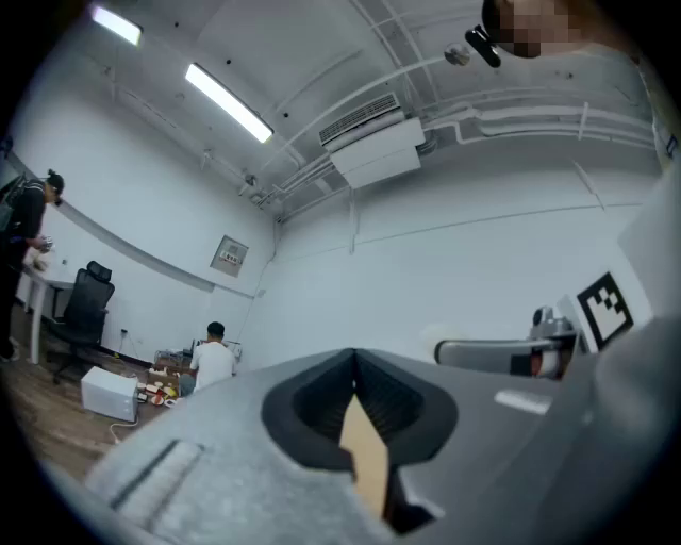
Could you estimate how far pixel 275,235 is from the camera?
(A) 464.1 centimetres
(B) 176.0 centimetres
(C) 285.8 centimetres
C
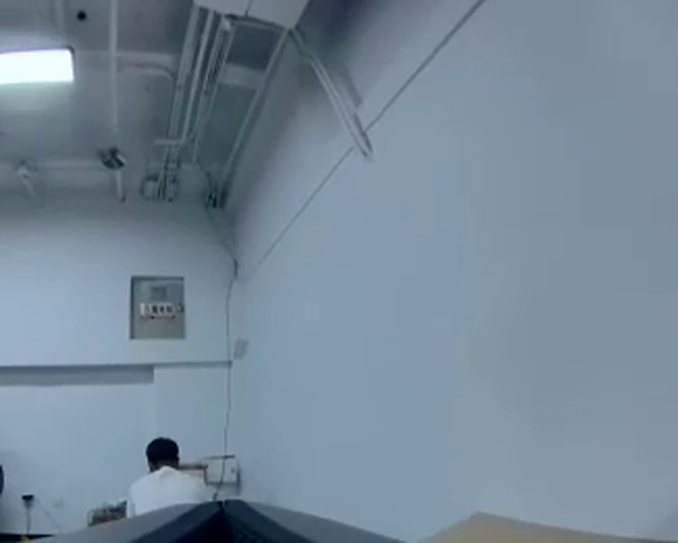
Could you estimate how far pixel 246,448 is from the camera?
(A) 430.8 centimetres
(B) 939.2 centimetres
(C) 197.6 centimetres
C
